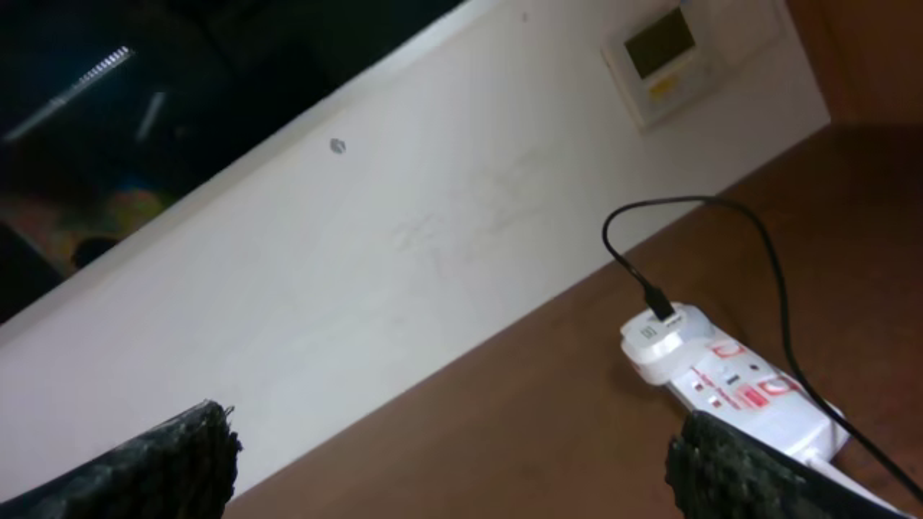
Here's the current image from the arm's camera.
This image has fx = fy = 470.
1. Tell me which way, left or right, the TCP should go for the white power strip.
right
2. For this image, determine the depth of the white power strip. (Unit: centimetres) Leave out the unit.
37.5
